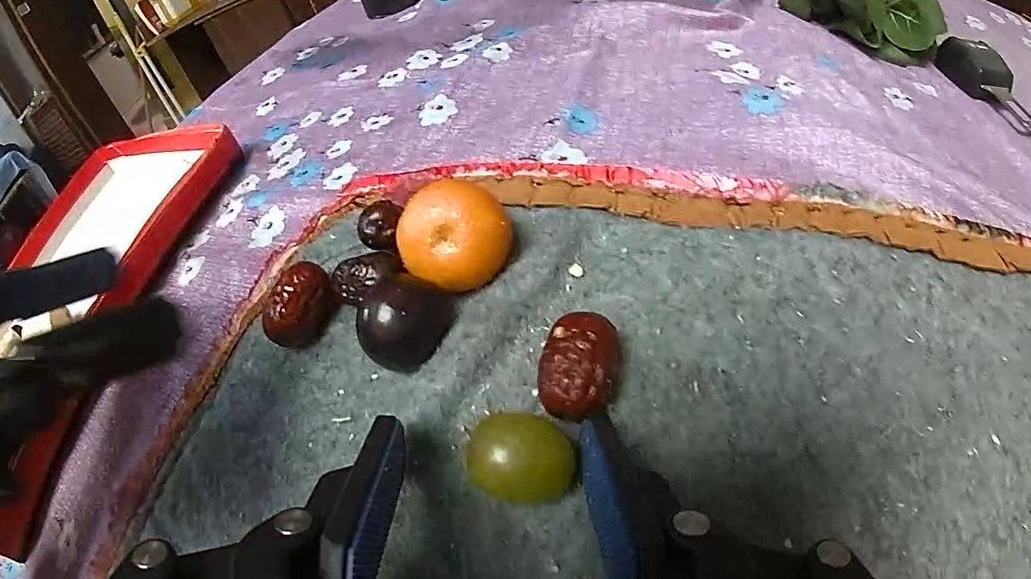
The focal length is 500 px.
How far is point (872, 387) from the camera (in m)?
0.107
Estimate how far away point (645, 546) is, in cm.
7.2
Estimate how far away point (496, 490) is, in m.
0.110
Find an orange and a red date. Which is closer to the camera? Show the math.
Orange: pixel (451, 231), depth ≈ 14.7 cm
Red date: pixel (581, 351), depth ≈ 12.2 cm
Compare the depths: 12.2 < 14.7
Answer: red date
